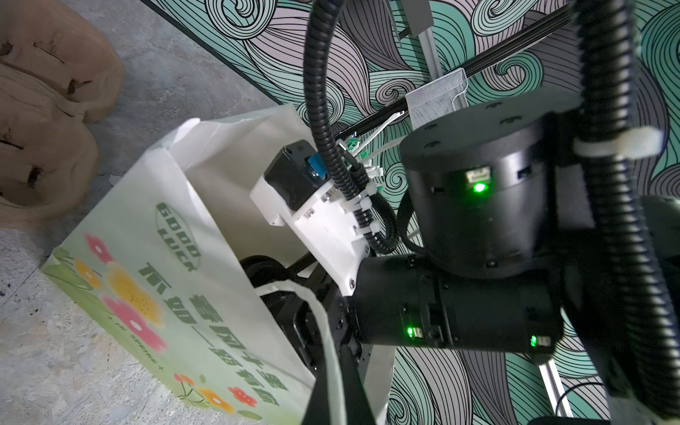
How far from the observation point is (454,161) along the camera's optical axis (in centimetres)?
8.8

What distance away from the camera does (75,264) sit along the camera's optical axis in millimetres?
170

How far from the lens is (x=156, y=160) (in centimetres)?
8.9

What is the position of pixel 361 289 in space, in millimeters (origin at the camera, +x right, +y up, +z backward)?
(17, -43, -154)

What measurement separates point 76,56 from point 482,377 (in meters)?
0.899

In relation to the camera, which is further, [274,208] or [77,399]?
[77,399]

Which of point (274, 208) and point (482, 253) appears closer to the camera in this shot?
point (482, 253)

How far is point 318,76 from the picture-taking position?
0.099m

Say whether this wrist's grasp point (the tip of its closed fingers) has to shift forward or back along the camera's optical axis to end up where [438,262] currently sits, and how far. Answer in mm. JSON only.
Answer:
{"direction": "forward", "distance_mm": 27}

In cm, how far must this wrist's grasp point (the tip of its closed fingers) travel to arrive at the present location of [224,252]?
6.2

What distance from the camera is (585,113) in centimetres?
6.9

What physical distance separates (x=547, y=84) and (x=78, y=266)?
35.44 inches

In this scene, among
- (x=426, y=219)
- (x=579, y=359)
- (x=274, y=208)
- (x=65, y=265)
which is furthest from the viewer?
(x=579, y=359)

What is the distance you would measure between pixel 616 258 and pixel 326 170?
125mm

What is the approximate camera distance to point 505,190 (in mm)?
89

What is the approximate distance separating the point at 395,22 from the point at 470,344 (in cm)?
65.1

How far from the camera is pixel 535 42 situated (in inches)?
24.31

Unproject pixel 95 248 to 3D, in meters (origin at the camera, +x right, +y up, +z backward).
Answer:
(-0.145, -0.016, -0.144)

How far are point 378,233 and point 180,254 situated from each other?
0.111m

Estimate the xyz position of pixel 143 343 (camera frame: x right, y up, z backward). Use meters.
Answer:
(-0.171, -0.104, -0.213)

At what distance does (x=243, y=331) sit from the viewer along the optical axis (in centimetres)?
13.4

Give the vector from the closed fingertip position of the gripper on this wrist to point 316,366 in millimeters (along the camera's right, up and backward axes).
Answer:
(-10, -33, -50)

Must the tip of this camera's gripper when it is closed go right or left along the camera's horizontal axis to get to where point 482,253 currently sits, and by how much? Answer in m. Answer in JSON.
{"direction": "right", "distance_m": 0.065}

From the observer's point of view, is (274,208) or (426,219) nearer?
(426,219)

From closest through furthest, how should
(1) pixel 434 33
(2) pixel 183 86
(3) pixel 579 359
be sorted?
(2) pixel 183 86
(3) pixel 579 359
(1) pixel 434 33

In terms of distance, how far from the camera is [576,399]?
0.492m

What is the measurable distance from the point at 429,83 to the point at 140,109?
66.2 cm
